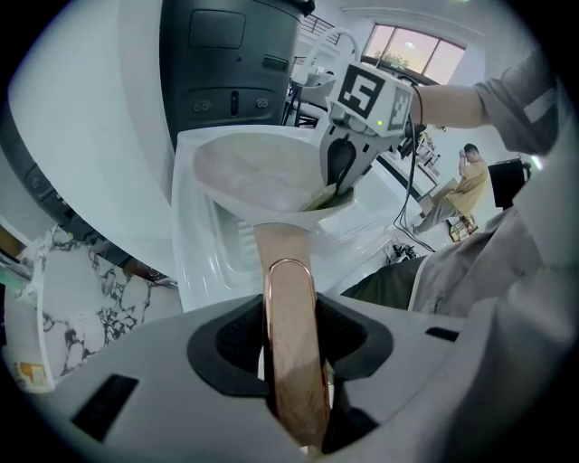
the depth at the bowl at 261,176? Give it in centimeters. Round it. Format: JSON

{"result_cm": 33}

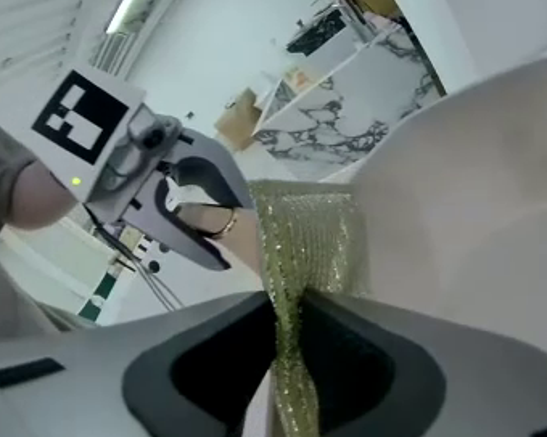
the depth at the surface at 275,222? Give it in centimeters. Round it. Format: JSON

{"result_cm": 11}

